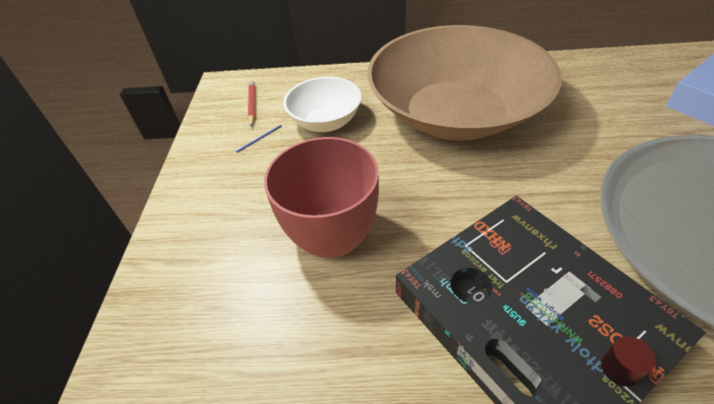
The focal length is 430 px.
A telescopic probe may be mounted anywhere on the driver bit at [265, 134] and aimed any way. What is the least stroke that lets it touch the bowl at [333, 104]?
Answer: around 21 millimetres
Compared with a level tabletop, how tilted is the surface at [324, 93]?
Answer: around 56°
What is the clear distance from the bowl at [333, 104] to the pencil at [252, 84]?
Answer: around 52 millimetres
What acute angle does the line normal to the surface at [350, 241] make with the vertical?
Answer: around 76°
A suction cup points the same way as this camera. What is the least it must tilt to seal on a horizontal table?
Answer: around 43°
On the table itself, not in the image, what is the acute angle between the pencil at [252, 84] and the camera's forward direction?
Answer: around 5°
